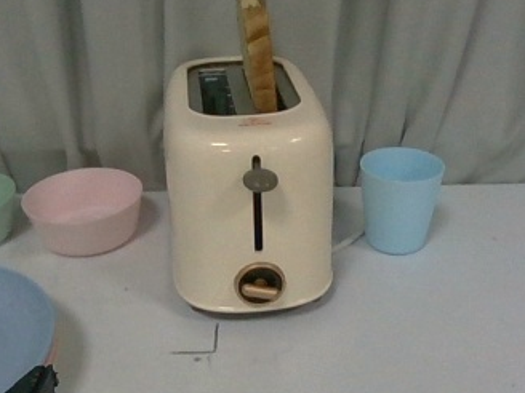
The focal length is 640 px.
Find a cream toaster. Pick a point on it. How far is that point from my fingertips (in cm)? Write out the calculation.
Where the fingertips would meet: at (288, 369), depth ≈ 10.0 cm
Cream toaster: at (248, 171), depth ≈ 44.1 cm
Ahead = object depth - fingertip depth = 44.1 - 10.0 = 34.1 cm
Right of the fingertips ≈ 0.0 cm
Down from the fingertips ≈ -6.0 cm
Total distance = √(ahead² + right² + down²) = √(34.1² + 0.0² + (-6.0)²) = 34.6 cm
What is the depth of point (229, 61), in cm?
61.7
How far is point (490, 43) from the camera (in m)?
0.617
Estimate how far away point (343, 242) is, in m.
0.618
